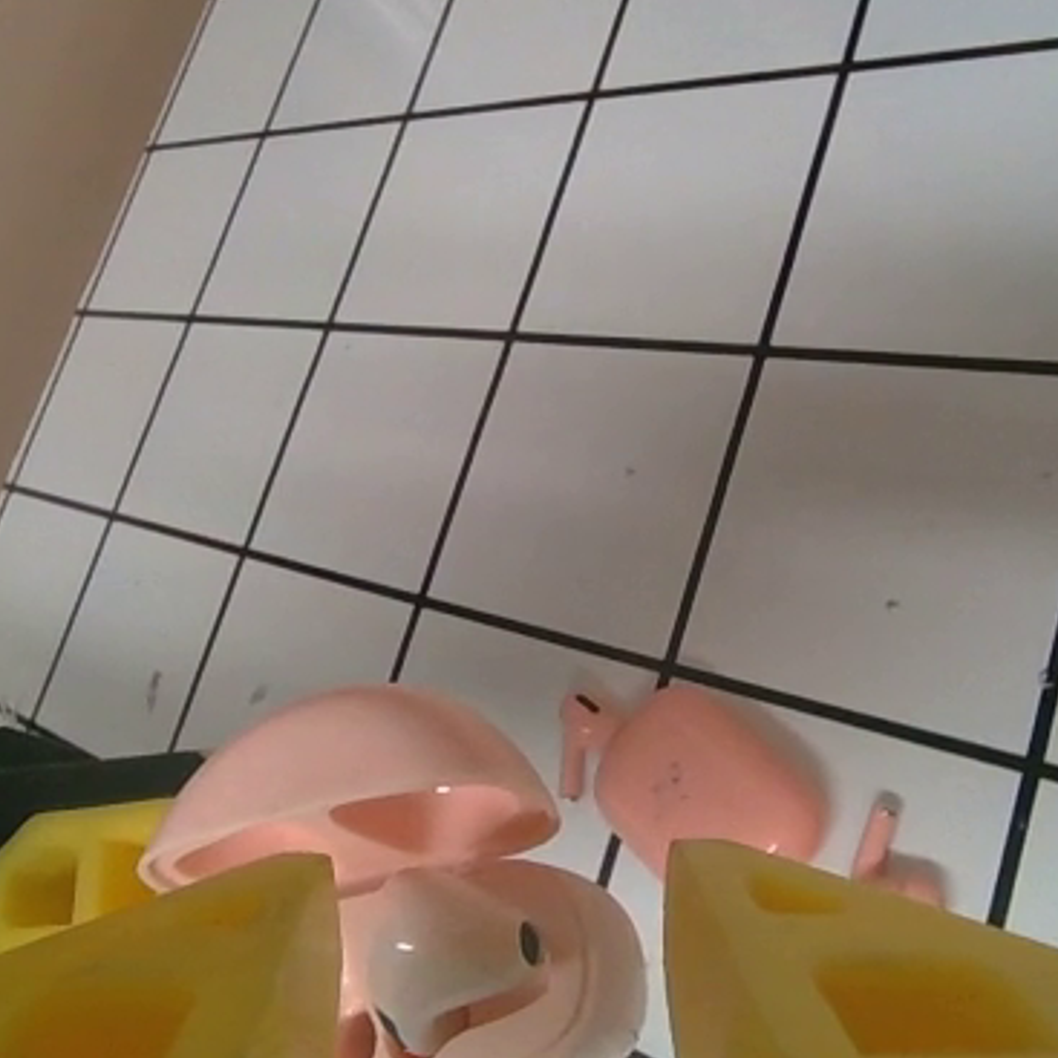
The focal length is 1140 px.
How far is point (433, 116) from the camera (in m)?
0.484
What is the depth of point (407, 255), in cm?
46.3
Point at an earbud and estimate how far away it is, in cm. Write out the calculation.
Position in the image: (456, 949)
Opposite edges: (370, 1000), (497, 901)
Span in the image = √((497 - 370)² + (1000 - 901)²) = 161 px
Physical span ≈ 1.6 cm
Distance from the camera = focal length × physical span / span in the image = 1140 × 1.6 / 161 = 11.3 cm
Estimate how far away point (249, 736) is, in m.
0.121
